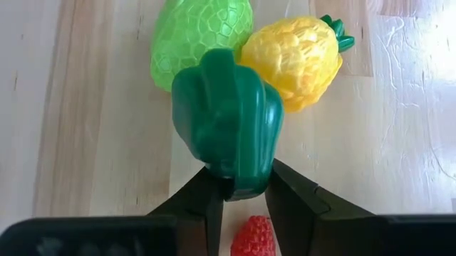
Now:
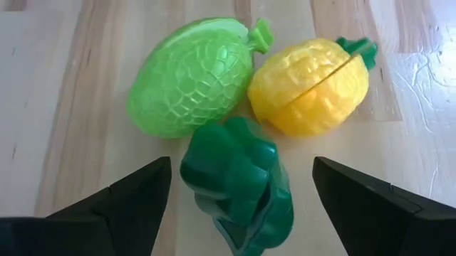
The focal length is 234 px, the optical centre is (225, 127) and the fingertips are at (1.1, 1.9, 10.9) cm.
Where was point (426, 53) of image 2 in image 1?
[404, 17]
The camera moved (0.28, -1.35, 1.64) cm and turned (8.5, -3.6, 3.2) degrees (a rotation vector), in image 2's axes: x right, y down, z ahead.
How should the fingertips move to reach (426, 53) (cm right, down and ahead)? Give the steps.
Same point in image 1: (404, 17)
Lens distortion: small
With the camera's turn undone = (404, 17) rotated by (-8.5, 3.6, -3.2) degrees = (411, 43)
Shift in x = 411 − 426 = -15 px
Pixels from centre = 411 − 225 = 186 px
Depth = (focal length × move right − pixels from centre × move ahead) / shift = (234 × 0.28 − 186 × 1.64) / (-15) = (65.52 − 305.04) / (-15) = -239.52 / (-15) = 16.0 cm
Right of the camera ≈ 14.0 cm
Down from the camera ≈ -5.1 cm
From the fingertips = (right, down, depth) − fingertips = (14.0, -5.1, 16.0) − (1.1, 1.9, 10.9) = (12.9, -7.0, 5.1) cm
Would closing now pinch that exact spot? no
